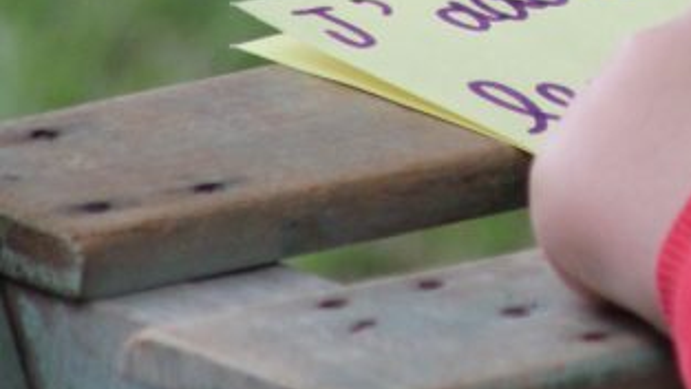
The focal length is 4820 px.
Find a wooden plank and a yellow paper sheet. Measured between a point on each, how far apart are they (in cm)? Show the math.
Wooden plank: at (411, 361), depth: about 84.8 cm
Yellow paper sheet: at (502, 20), depth: about 103.8 cm
Difference across the image: about 5.0 cm
Depth difference = 103.8 - 84.8 = 19.0 cm
Distance = sqrt(difference across the image^2 + depth difference^2) = sqrt(5.0^2 + 19.0^2) = 19.6 cm
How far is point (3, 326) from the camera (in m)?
0.923
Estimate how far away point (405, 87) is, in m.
1.004
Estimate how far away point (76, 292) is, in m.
0.908
